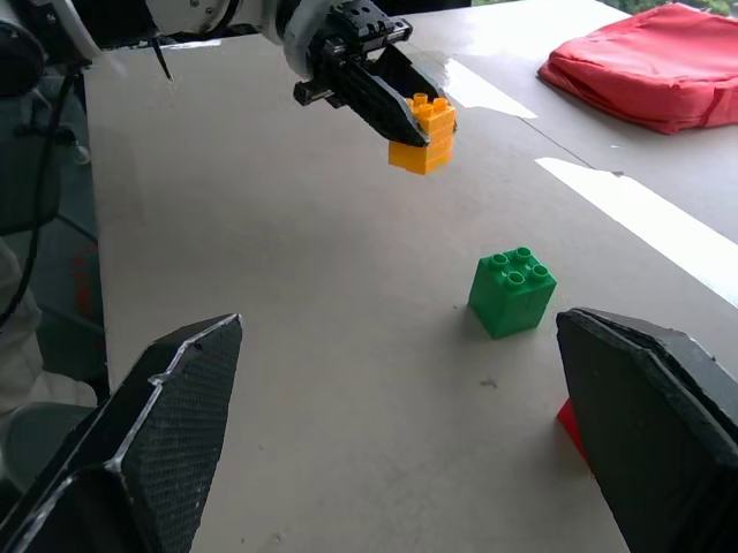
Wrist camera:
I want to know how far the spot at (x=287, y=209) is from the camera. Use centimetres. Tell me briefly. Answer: That's 34cm.
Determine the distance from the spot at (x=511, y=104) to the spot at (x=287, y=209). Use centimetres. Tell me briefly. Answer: Around 29cm.
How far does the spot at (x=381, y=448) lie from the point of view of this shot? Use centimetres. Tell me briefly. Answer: It's 21cm away.
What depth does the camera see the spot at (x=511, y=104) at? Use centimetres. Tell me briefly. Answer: Depth: 48cm.
